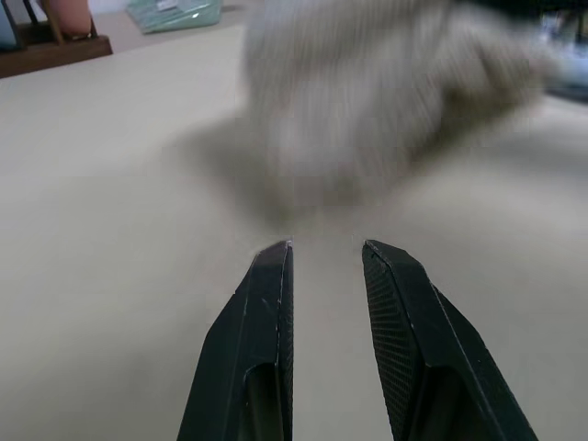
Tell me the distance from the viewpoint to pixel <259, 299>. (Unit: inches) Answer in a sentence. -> Pixel <259, 299> has a depth from the camera of 2.7 in.
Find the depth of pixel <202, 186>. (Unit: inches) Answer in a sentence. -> Relative to the camera, pixel <202, 186> sits at a depth of 8.7 in.
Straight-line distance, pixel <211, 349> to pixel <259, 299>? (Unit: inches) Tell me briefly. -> Straight-line distance, pixel <211, 349> to pixel <259, 299>: 0.5 in.
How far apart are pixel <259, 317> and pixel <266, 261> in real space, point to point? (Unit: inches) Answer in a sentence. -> The 3D distance between pixel <259, 317> and pixel <266, 261> comes to 0.7 in.
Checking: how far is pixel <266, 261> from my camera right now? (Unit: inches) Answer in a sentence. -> The distance from the camera to pixel <266, 261> comes out to 3.2 in.
